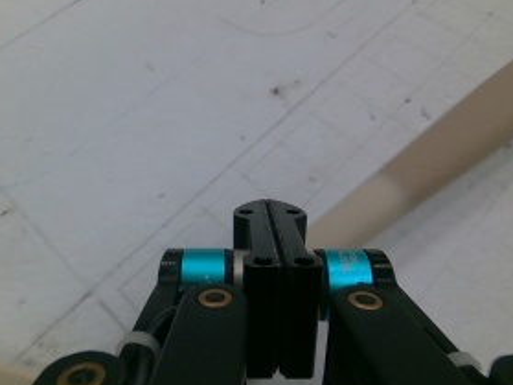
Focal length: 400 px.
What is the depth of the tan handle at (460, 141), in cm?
15.0
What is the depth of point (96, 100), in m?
0.164
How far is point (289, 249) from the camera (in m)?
0.081
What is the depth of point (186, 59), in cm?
17.3
